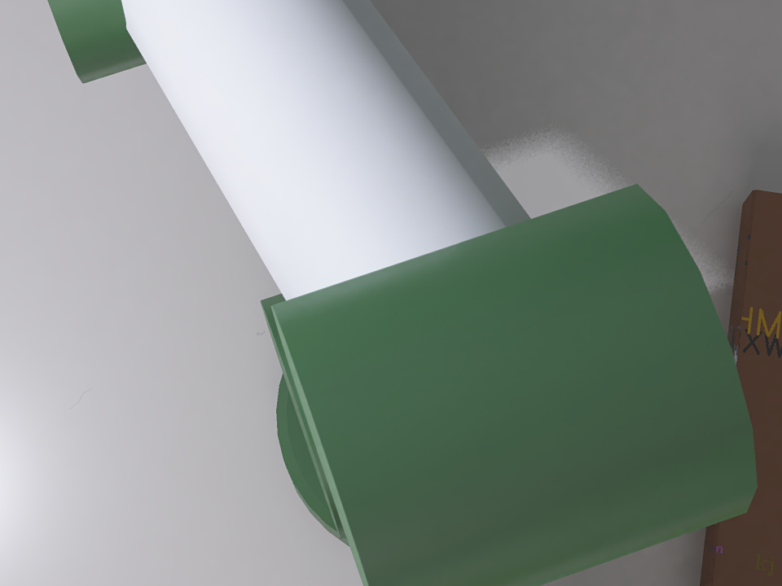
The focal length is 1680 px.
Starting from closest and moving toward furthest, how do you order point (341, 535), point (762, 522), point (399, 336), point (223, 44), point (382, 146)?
point (399, 336) → point (382, 146) → point (223, 44) → point (341, 535) → point (762, 522)

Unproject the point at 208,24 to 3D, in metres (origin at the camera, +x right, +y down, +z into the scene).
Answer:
(-0.049, -0.072, 0.447)

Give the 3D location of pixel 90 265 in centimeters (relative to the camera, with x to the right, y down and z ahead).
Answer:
(-11.9, -1.1, 66.5)

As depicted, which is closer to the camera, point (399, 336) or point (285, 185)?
point (399, 336)

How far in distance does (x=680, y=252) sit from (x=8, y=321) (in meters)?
0.363

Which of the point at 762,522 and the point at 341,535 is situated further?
the point at 762,522

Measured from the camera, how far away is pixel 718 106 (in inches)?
26.93

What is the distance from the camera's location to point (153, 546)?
0.639m

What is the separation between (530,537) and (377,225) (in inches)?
3.24

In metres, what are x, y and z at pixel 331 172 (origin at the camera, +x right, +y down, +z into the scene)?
(-0.014, -0.029, 0.406)

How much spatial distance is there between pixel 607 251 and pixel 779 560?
0.950 feet

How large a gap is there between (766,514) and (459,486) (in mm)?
300

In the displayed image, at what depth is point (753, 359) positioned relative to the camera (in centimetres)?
63.8

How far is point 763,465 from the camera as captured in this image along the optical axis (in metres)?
0.628

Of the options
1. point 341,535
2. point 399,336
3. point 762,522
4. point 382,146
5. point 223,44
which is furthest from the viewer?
point 762,522

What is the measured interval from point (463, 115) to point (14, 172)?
0.182 m

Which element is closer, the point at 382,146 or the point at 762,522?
the point at 382,146

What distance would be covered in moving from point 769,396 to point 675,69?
0.472 feet

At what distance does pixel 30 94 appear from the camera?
682 millimetres

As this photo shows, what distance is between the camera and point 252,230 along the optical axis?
1.420 feet

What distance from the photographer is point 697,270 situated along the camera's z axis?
0.362 meters

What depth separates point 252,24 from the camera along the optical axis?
43.9cm

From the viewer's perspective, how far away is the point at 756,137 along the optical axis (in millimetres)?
681
